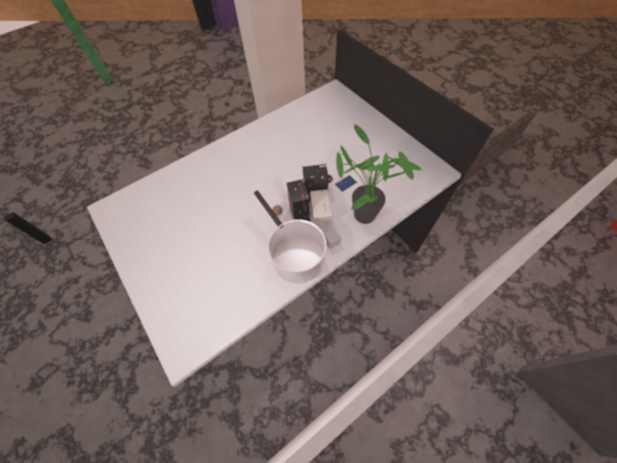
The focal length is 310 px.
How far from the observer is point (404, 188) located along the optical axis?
1324 millimetres

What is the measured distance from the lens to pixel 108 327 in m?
1.827

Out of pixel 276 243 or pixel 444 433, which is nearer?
pixel 276 243

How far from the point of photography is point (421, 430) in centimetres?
153.3

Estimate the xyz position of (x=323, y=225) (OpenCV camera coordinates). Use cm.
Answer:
(5.9, -2.5, 123.0)

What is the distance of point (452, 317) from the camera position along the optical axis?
498mm

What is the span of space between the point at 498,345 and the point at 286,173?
58.31 inches

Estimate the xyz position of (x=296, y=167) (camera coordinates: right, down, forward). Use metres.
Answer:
(-0.054, -0.287, 1.399)

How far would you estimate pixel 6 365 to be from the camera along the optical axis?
5.706ft

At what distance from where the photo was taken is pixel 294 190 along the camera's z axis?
1135 mm

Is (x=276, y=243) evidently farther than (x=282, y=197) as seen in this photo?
No

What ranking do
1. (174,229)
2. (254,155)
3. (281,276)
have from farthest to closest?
(254,155) > (174,229) > (281,276)

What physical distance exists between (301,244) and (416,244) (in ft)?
3.349

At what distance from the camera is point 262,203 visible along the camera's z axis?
3.753ft

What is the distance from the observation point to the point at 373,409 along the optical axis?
1.583 meters

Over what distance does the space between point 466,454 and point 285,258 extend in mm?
1303

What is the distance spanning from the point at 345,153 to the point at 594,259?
191.6 cm

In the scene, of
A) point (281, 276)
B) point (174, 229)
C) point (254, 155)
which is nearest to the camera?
point (281, 276)

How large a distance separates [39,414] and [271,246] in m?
1.617

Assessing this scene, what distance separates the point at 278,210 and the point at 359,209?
0.320 meters

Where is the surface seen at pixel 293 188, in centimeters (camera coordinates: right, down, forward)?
(-5.4, -15.6, 113.9)

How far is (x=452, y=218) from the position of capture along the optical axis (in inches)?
83.87

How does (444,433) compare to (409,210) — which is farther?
(444,433)
